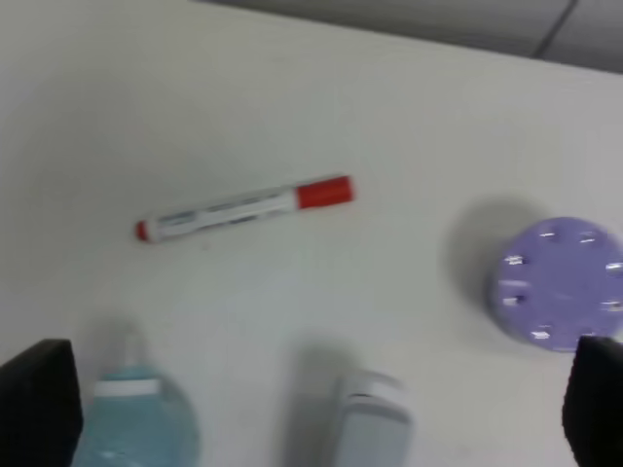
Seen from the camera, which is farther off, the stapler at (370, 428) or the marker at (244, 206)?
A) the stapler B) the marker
B
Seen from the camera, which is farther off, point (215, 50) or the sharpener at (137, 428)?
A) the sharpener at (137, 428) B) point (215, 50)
B
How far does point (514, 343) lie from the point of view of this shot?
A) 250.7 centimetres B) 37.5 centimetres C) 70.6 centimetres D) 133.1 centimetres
B
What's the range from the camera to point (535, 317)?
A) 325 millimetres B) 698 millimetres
A
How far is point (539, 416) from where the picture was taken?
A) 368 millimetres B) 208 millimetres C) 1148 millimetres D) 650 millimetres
A
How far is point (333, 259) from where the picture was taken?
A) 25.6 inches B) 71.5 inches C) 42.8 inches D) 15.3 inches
D
